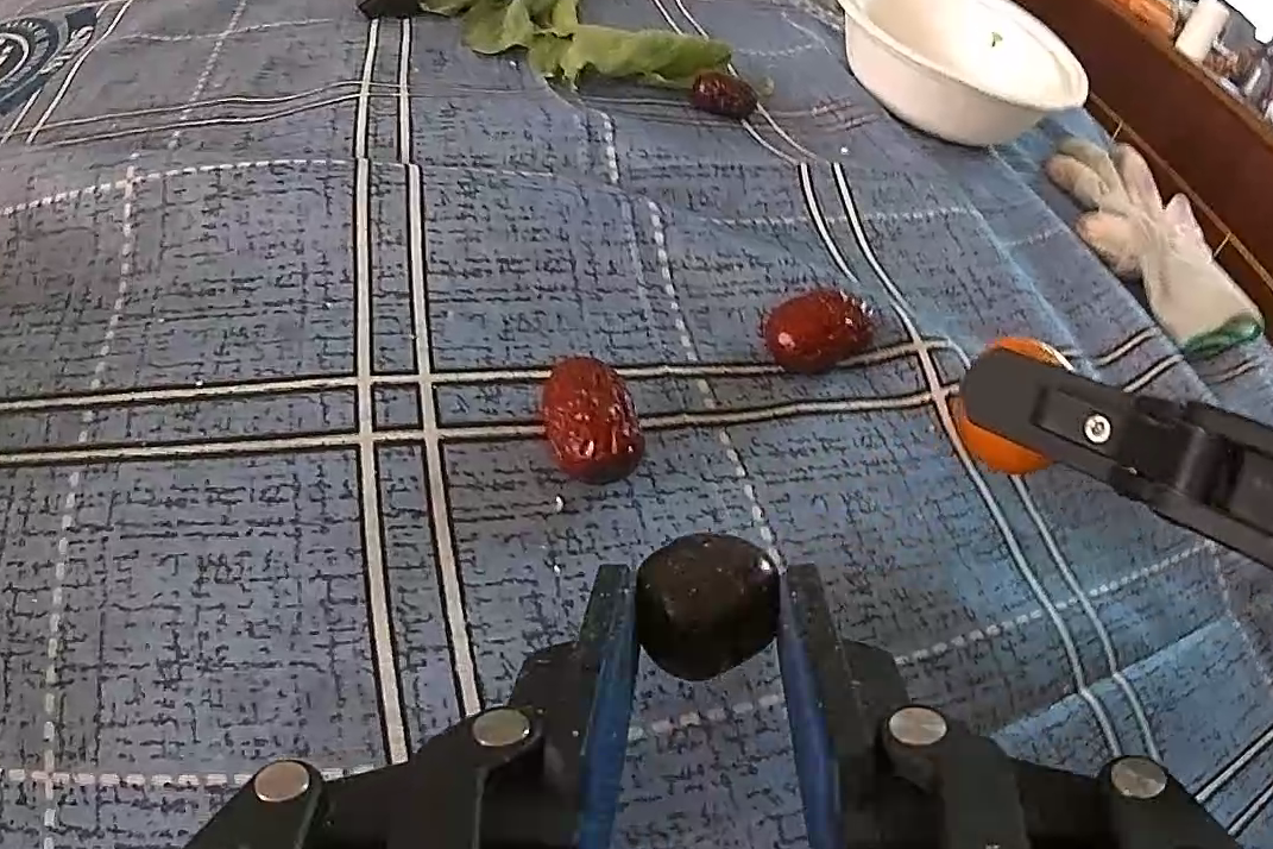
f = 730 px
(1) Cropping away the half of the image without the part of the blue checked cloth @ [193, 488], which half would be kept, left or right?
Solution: left
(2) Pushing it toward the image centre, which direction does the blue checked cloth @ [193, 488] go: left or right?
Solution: right
